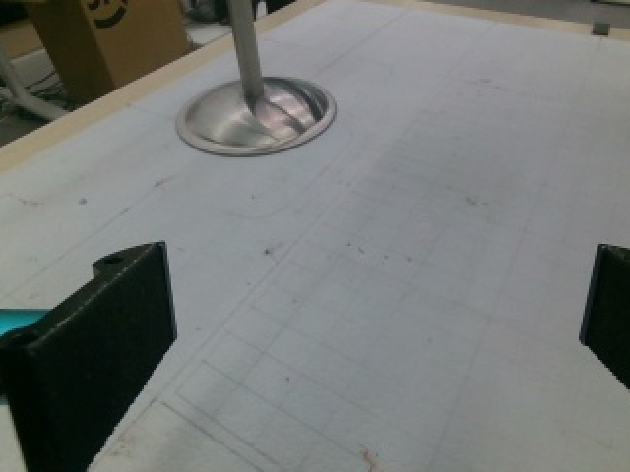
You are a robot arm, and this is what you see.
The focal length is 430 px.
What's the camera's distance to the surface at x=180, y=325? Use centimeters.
23.8 cm
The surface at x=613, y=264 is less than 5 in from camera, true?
Yes
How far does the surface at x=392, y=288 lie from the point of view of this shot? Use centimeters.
24.7 cm
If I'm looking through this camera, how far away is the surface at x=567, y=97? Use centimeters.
39.9 cm
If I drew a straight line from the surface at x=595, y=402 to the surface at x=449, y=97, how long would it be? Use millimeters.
305 mm
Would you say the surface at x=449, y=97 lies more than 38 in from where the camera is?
No
